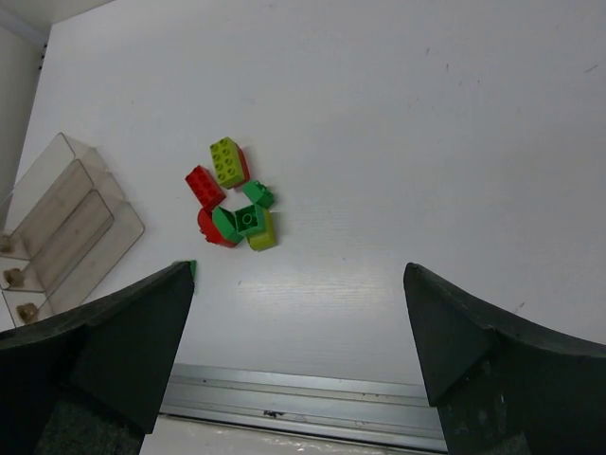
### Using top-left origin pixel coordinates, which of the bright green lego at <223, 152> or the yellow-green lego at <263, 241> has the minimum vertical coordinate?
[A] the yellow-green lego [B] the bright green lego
[B]

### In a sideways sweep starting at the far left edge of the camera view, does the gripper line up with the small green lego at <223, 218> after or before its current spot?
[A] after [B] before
[B]

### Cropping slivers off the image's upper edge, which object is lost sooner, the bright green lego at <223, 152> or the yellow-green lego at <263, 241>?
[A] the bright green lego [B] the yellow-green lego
[A]

